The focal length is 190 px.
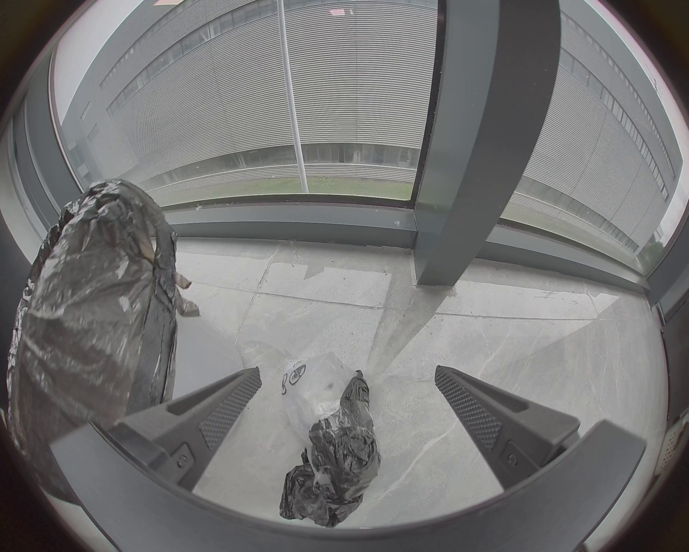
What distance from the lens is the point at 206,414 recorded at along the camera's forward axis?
47mm

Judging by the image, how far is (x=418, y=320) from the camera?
0.810 feet

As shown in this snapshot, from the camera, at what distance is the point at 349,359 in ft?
0.64

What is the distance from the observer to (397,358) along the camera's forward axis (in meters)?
0.20

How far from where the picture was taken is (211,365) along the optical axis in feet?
0.61

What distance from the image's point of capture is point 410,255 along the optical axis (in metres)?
0.27

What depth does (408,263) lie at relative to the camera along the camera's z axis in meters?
0.27

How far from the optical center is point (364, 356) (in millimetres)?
194

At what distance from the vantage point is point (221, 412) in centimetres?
5.5
